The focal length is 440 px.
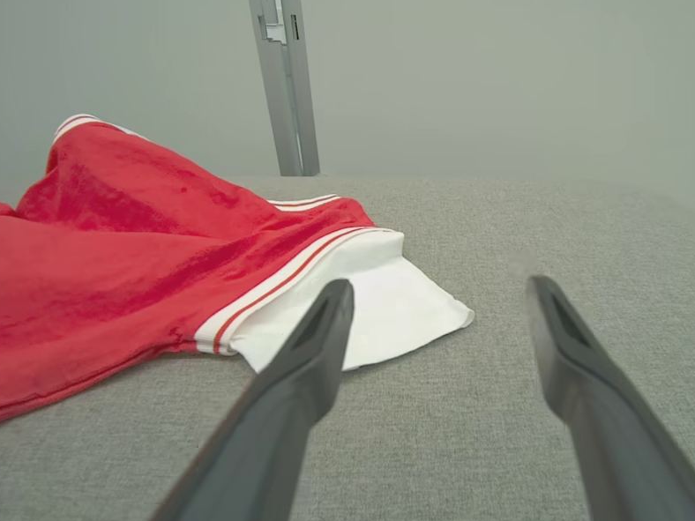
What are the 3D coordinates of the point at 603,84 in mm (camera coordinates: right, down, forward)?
(429, -299, 664)

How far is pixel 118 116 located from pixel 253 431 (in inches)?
34.11

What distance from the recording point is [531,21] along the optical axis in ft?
2.083

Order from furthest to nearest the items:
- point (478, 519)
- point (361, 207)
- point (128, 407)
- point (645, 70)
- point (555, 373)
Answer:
point (645, 70) → point (361, 207) → point (128, 407) → point (478, 519) → point (555, 373)

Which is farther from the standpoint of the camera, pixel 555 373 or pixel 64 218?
pixel 64 218

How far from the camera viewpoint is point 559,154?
74.2 centimetres

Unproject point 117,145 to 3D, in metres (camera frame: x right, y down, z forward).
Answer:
(-0.184, -0.094, 0.382)

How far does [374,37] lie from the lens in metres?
0.687

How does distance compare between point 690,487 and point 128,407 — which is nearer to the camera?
point 690,487

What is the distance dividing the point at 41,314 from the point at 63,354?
4.7 centimetres

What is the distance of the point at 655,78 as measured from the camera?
0.646 m

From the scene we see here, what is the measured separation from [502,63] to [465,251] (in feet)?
1.625

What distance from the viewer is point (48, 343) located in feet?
0.865

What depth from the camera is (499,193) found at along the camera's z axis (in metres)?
0.431

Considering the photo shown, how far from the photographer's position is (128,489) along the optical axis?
20.3cm

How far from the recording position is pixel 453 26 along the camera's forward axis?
0.658m

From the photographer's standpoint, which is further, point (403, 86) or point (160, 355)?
point (403, 86)

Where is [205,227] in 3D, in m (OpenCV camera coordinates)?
(-0.104, -0.024, 0.346)

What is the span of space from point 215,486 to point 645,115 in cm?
86.7

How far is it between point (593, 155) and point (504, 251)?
1.811 ft

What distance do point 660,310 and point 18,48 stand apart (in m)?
0.968

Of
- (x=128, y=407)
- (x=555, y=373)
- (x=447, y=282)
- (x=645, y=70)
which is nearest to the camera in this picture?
(x=555, y=373)

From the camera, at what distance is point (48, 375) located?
24.1 cm
